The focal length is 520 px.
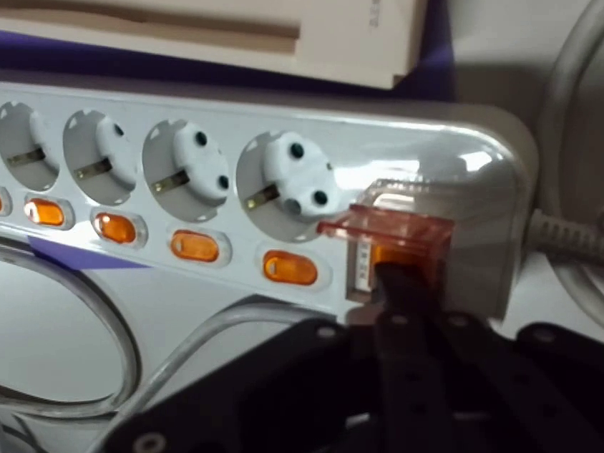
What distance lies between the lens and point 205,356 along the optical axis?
0.283 meters

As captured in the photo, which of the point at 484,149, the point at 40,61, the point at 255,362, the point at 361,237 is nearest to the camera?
the point at 255,362

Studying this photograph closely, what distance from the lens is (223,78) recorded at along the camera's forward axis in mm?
209

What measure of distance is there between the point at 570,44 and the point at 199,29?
0.131 meters

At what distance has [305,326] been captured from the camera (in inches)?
4.77

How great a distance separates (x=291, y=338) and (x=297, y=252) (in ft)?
0.230

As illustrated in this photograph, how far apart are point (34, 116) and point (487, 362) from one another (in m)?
0.207

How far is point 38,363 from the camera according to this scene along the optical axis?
362 millimetres

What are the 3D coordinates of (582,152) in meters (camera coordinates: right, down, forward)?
(0.092, -0.024, 0.172)

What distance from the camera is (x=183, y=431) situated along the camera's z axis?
0.088m

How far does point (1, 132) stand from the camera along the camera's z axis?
0.225 meters

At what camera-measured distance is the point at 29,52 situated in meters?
0.252

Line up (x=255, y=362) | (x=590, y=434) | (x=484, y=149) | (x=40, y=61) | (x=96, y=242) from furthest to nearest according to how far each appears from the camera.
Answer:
(x=40, y=61) → (x=96, y=242) → (x=484, y=149) → (x=255, y=362) → (x=590, y=434)

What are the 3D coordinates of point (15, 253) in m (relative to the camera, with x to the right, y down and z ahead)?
(-0.174, 0.017, 0.320)

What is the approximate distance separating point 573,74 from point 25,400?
412mm

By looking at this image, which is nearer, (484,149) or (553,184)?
(484,149)

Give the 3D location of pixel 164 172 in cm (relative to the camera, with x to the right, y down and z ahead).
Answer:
(-5.4, -2.1, 20.5)

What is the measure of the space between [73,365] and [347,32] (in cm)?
28.6

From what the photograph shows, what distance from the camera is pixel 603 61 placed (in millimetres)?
161

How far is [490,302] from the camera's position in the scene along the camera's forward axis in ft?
0.545

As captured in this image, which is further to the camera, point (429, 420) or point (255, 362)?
point (255, 362)

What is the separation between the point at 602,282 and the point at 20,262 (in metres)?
0.306
